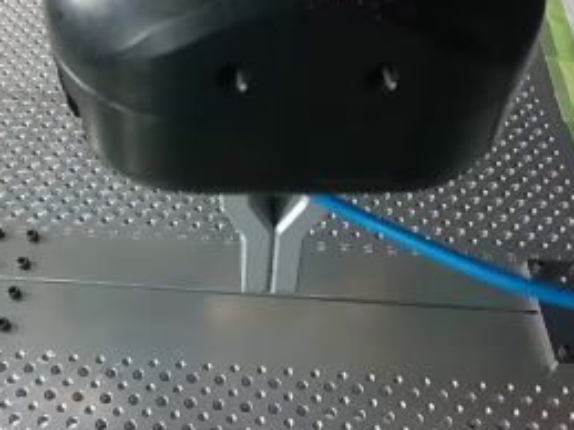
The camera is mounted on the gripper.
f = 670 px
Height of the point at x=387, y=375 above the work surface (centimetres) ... 0.0
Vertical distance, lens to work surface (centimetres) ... 43.9
